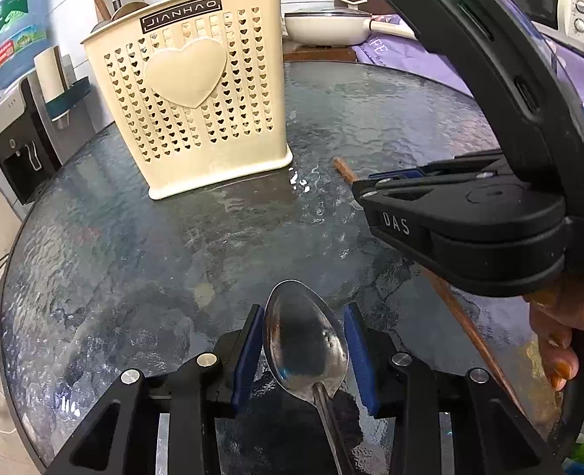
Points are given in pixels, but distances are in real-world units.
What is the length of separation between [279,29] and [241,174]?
0.12 metres

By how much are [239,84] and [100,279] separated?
0.578 feet

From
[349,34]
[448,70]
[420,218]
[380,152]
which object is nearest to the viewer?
[420,218]

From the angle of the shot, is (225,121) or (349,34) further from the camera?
(349,34)

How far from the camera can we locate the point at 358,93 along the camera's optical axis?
347 mm

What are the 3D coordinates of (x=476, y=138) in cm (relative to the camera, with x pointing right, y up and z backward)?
(22.5, 12.5, -25.2)

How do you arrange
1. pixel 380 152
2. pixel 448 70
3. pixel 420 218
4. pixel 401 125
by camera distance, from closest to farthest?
1. pixel 420 218
2. pixel 380 152
3. pixel 401 125
4. pixel 448 70

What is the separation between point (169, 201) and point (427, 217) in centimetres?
20.8

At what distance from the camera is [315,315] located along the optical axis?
4.76 inches

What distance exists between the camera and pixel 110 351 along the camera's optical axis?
125 mm

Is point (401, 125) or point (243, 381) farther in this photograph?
point (401, 125)

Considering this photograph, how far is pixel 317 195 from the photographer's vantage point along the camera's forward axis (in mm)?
196

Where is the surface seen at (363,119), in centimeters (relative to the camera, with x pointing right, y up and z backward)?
(8.3, 13.9, -28.1)

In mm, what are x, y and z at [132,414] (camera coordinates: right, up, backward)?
(-43, -46, -49)

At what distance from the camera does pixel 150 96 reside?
0.480ft

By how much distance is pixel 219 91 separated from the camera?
0.16m

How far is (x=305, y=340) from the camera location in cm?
11.2

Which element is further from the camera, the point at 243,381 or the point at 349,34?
the point at 349,34

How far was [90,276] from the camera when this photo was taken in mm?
165

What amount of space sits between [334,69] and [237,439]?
0.58m

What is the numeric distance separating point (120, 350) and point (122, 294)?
42 mm

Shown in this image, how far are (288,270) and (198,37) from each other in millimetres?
161

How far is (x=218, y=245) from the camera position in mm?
172
